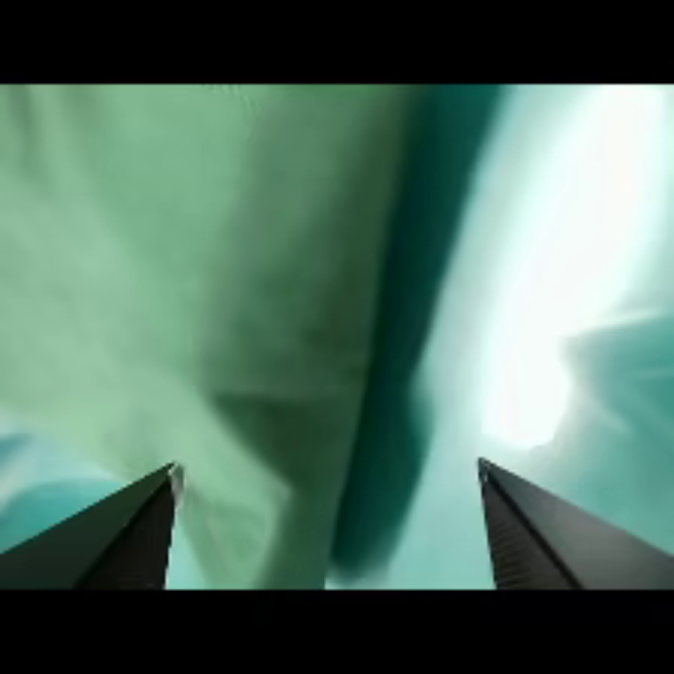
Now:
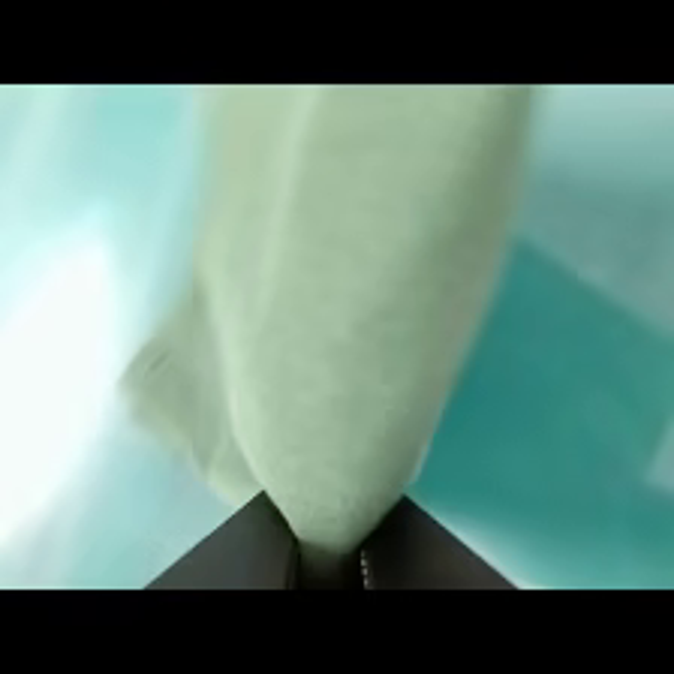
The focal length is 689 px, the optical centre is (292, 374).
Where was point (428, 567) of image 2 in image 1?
on the gripper
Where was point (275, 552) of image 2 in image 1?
on the gripper
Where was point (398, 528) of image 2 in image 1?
on the gripper
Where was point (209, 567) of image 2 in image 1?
on the gripper
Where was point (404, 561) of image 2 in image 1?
on the gripper
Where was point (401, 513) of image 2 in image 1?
on the gripper
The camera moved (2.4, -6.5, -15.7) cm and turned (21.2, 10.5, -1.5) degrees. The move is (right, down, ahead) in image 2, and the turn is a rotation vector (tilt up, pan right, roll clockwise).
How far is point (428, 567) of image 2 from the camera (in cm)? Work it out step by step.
Match in image 1: it moves with the camera, so can't triangulate
Depth ≈ 10.9 cm
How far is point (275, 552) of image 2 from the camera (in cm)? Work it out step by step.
Match in image 1: it moves with the camera, so can't triangulate
Depth ≈ 12.1 cm
